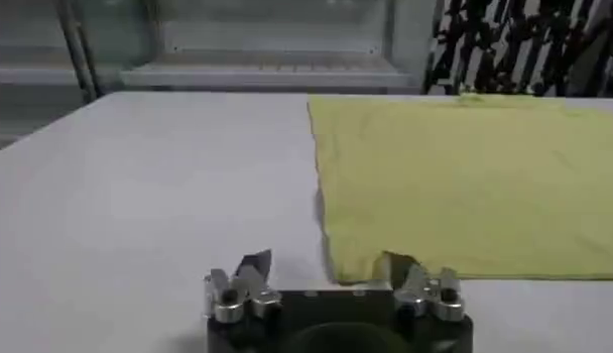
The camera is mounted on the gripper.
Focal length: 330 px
depth of the spot at (235, 73)
=> approximately 41.1 in
For this image, determine the depth of the spot at (31, 117).
=> approximately 54.6 in
For my depth test, please say which of the spot at (317, 73) and the spot at (249, 184) is the farther object.
=> the spot at (317, 73)
Figure out whether the spot at (603, 221) or the spot at (126, 75) is nearer the camera.
=> the spot at (603, 221)
Tell me the distance between the camera and the spot at (393, 125).
=> approximately 18.8 in
How far off is the spot at (126, 75) from the spot at (31, 117)?
=> approximately 27.4 in
